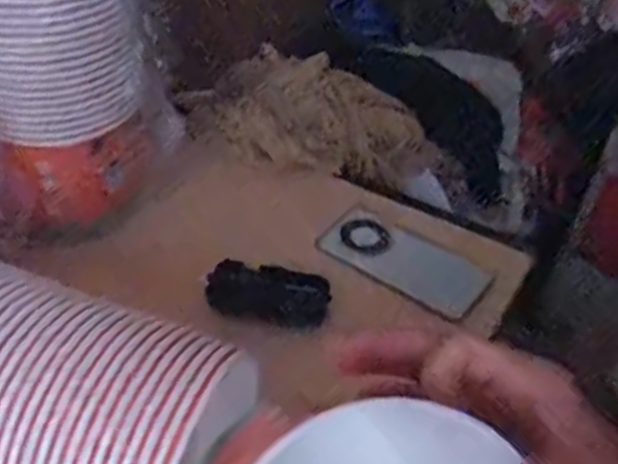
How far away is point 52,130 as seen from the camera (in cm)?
61.7

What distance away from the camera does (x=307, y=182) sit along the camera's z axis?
787mm

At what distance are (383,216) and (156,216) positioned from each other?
23.0cm

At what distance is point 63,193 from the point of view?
25.71 inches

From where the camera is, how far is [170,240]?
69.2cm

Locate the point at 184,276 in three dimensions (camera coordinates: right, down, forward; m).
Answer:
(-0.117, 0.041, 0.688)

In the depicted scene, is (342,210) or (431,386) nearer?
(431,386)

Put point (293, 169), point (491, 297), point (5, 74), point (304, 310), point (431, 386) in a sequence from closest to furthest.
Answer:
point (431, 386)
point (5, 74)
point (304, 310)
point (491, 297)
point (293, 169)

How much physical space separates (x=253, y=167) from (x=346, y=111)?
13.5 cm

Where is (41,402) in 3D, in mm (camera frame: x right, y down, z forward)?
(-173, 110, 469)

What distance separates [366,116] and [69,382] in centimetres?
48.7

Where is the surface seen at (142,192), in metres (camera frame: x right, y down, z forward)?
(-0.157, -0.037, 0.689)

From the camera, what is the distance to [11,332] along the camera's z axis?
18.61 inches

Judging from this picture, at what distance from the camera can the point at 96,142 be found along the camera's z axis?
2.197 ft

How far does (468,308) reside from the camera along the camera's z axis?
70.3 centimetres

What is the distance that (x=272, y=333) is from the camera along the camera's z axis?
639mm

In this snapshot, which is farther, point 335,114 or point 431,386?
point 335,114

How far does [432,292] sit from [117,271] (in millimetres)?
295

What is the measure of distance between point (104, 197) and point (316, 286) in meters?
0.21

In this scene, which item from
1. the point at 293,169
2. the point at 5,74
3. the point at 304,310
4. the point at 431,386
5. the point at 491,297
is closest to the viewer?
the point at 431,386

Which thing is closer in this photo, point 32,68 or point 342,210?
point 32,68

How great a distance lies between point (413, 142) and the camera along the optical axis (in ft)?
2.79

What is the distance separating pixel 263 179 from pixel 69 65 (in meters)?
0.24
